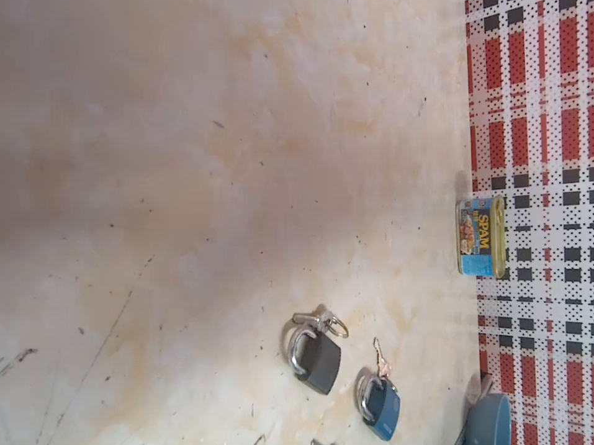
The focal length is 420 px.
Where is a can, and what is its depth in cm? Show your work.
Pixel: (478, 213)
Edge pixels: (480, 198), (482, 275)
Apparent span = √((482 − 480)² + (275 − 198)²) = 77 px
Real span ≈ 9.5 cm
Distance = focal length × real span ÷ apparent span = 420 × 9.5 ÷ 77 = 51.8 cm
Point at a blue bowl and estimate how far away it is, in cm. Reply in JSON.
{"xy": [486, 427], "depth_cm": 57.9}
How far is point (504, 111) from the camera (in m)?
0.650
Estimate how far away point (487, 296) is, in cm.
71.9
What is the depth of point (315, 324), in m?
0.284
